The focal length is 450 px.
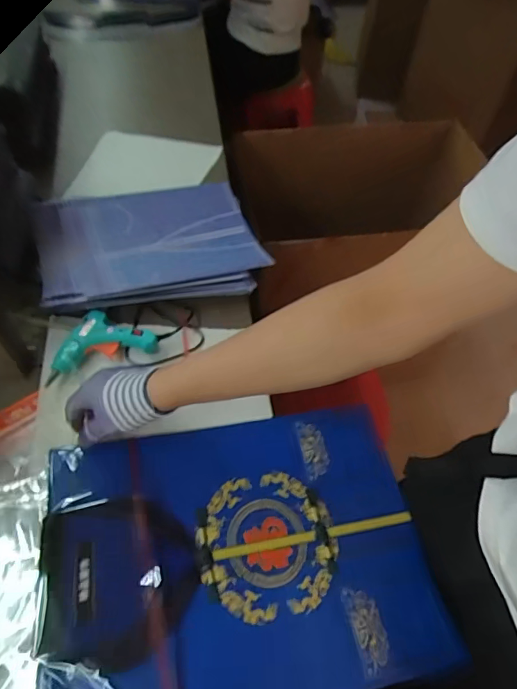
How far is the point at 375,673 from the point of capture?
413mm

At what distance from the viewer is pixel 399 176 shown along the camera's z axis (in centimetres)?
157.6

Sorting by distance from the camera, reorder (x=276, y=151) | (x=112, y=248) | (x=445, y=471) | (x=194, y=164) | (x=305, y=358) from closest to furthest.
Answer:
(x=305, y=358) → (x=445, y=471) → (x=112, y=248) → (x=194, y=164) → (x=276, y=151)

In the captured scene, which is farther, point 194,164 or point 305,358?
point 194,164

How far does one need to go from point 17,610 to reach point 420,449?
1.495 feet

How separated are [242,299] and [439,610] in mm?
465

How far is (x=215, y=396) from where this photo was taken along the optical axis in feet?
1.387

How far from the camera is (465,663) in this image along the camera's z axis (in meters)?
0.414

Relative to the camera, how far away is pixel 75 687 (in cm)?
36.7

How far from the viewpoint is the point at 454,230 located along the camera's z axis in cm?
28.0

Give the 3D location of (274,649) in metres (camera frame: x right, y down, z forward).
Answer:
(0.015, 0.286, 0.419)

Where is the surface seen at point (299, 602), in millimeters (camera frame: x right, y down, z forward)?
(41, 257, 446)

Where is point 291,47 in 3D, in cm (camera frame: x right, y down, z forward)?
(15.3, -137.7, 207.6)

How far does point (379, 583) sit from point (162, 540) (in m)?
0.229

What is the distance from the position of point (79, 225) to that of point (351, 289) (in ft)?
1.742

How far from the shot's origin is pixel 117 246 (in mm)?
713

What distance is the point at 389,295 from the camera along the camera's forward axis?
323 millimetres

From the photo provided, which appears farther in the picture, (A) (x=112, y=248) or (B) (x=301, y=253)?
(B) (x=301, y=253)

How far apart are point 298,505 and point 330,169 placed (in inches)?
49.70

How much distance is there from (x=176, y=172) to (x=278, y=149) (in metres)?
0.436

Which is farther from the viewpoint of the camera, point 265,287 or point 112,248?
point 265,287

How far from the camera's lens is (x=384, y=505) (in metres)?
0.515

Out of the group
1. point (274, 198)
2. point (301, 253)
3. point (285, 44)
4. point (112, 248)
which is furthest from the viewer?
point (285, 44)
